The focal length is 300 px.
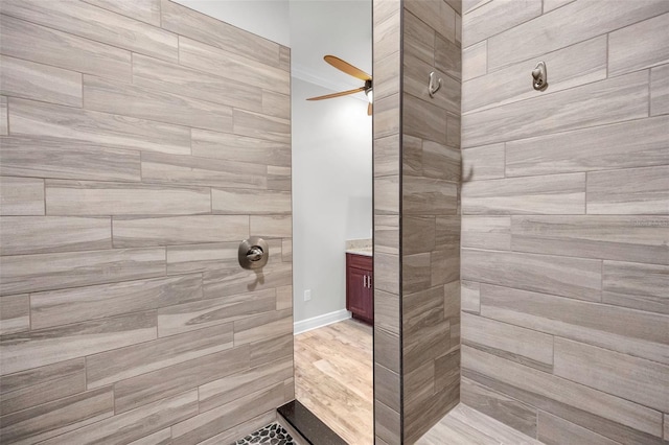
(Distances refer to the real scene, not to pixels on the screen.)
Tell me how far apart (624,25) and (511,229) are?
753 mm

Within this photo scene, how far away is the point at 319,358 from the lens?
7.64 ft

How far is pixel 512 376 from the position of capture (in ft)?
4.15

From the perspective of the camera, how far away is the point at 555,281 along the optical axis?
1147mm

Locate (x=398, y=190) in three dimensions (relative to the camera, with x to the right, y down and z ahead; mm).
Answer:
(229, -114, 1081)

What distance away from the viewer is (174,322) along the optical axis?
133cm

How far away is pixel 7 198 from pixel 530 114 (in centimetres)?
189

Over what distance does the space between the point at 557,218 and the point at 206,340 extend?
1.57 m

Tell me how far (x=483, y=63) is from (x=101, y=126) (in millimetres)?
1577

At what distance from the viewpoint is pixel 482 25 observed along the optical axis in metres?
1.32

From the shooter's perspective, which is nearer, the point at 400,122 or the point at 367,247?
the point at 400,122

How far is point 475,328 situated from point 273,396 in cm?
111

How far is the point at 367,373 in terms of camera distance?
2070 millimetres

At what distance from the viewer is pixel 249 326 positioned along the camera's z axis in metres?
1.56

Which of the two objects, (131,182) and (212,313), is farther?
(212,313)

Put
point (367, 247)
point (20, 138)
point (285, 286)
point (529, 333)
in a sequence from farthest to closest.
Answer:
1. point (367, 247)
2. point (285, 286)
3. point (529, 333)
4. point (20, 138)

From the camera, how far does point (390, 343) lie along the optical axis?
44.4 inches

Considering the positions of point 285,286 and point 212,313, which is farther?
point 285,286

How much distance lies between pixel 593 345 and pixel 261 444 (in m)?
1.49

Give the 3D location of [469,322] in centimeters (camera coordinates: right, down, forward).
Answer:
(62, 46, 139)

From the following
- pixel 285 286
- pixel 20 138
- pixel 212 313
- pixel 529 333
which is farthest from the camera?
pixel 285 286

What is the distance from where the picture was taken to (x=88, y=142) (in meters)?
1.12

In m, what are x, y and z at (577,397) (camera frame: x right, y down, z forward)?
(0.89, 0.64, 1.11)
